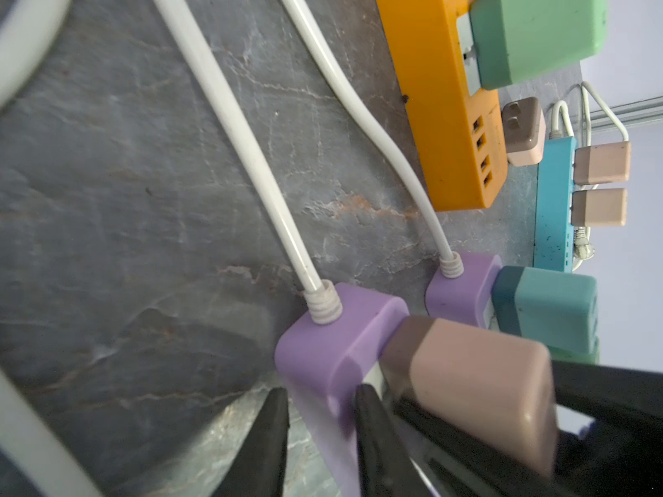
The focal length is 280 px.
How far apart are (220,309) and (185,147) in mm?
51

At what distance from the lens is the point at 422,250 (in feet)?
0.603

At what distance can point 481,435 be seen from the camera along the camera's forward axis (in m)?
0.083

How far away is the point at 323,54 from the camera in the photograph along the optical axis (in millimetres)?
109

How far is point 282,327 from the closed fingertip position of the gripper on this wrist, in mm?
29

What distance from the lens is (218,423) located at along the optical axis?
3.77 inches

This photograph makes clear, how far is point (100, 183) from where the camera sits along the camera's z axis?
0.228 ft

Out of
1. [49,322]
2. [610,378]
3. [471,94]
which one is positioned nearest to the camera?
[49,322]

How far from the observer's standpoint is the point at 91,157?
6.8 centimetres

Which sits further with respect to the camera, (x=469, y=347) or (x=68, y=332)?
(x=469, y=347)

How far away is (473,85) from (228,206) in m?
0.139

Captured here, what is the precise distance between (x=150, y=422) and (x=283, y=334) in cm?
4.9

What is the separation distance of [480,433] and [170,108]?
0.413 feet

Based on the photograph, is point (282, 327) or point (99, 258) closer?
point (99, 258)

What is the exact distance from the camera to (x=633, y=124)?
2.150 feet

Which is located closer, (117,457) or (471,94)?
(117,457)

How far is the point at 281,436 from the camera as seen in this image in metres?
0.078

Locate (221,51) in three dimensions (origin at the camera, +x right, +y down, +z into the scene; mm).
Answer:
(-36, -61, 89)

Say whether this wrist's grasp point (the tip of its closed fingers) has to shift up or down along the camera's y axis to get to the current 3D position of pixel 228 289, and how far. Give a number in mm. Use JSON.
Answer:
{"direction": "up", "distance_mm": 36}

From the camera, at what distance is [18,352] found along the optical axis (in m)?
0.061

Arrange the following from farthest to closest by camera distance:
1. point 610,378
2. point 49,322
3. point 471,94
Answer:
point 471,94 > point 610,378 > point 49,322

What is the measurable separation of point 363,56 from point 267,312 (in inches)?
4.75

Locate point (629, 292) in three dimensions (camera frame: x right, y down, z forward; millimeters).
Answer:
(583, 80, 588)

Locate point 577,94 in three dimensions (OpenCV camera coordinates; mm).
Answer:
(453, -267, 542)

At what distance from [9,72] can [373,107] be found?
0.130 meters

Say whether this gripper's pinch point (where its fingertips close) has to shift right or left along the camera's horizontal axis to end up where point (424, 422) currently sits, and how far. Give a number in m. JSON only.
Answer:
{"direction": "right", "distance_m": 0.036}

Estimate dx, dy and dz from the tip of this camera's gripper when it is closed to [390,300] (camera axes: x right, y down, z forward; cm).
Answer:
(2.9, -3.1, 1.5)
